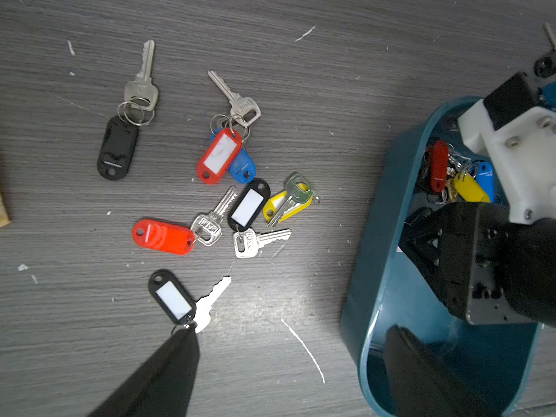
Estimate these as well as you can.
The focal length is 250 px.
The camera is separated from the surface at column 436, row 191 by twenty-four centimetres.
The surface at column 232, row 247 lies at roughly twenty-two centimetres from the camera.
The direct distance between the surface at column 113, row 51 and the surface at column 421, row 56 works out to twenty-eight centimetres.
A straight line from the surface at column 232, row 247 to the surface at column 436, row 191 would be twenty-one centimetres long.
